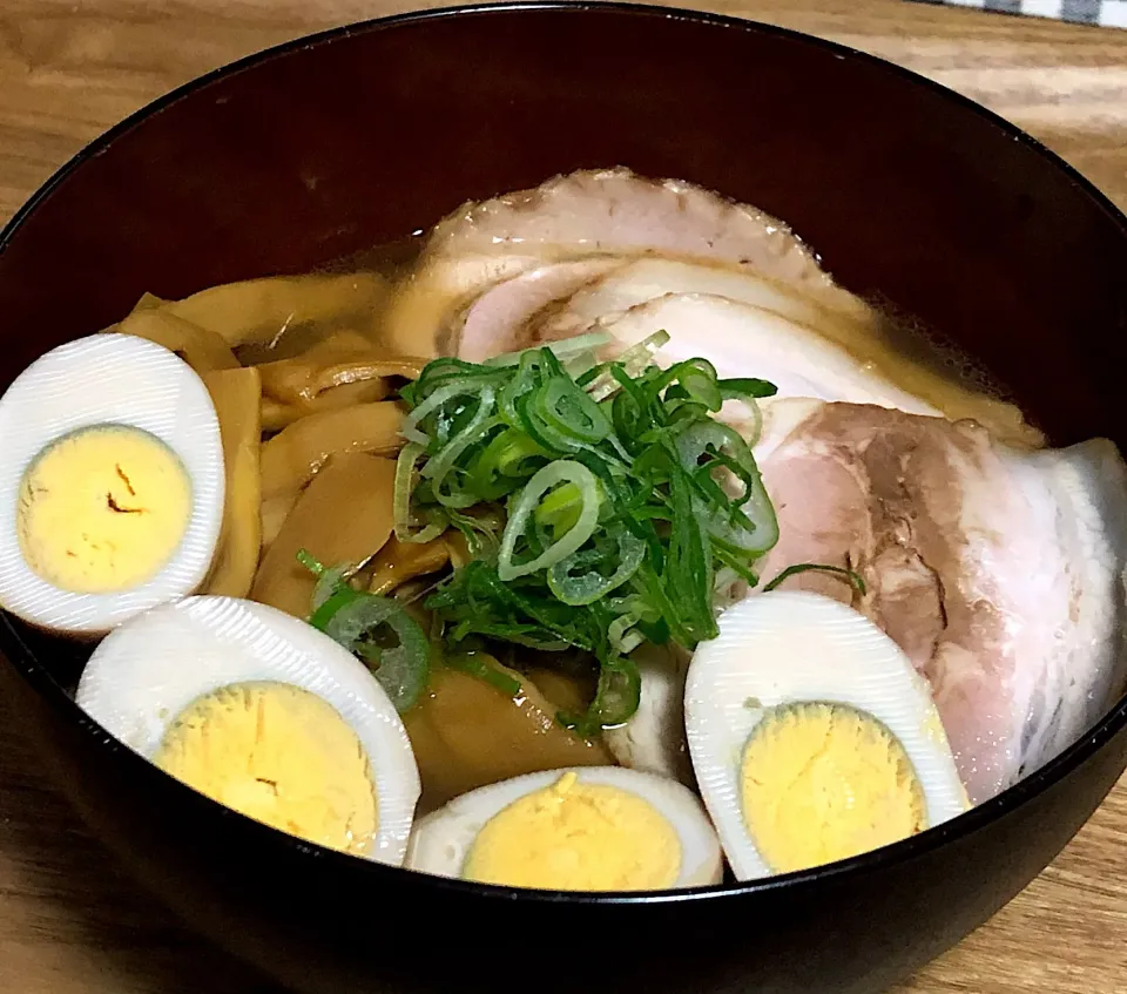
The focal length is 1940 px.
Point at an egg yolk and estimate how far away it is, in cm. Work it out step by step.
Location: (277, 762)
Endpoints: (181, 715), (376, 811)
Apparent size = √((376 − 181)² + (811 − 715)²) = 217 px
True size ≈ 3.2 cm
Distance from the camera = focal length × true size / apparent size = 1940 × 3.2 / 217 = 28.6 cm
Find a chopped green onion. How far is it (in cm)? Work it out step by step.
Location: (586, 504)
Endpoints: (406, 433), (755, 574)
Apparent size = √((755 − 406)² + (574 − 433)²) = 376 px
True size ≈ 6.2 cm
Distance from the camera = focal length × true size / apparent size = 1940 × 6.2 / 376 = 32.0 cm
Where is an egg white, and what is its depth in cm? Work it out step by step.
Location: (244, 655)
Endpoints: (108, 636), (413, 754)
Apparent size = √((413 − 108)² + (754 − 636)²) = 327 px
True size ≈ 5.0 cm
Distance from the camera = focal length × true size / apparent size = 1940 × 5.0 / 327 = 29.7 cm
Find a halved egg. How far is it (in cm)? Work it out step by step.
Location: (260, 721)
Endpoints: (107, 636), (414, 805)
Apparent size = √((414 − 107)² + (805 − 636)²) = 350 px
True size ≈ 5.2 cm
Distance from the camera = focal length × true size / apparent size = 1940 × 5.2 / 350 = 28.8 cm
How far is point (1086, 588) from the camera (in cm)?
32.9
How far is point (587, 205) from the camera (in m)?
0.400
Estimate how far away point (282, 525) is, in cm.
33.7
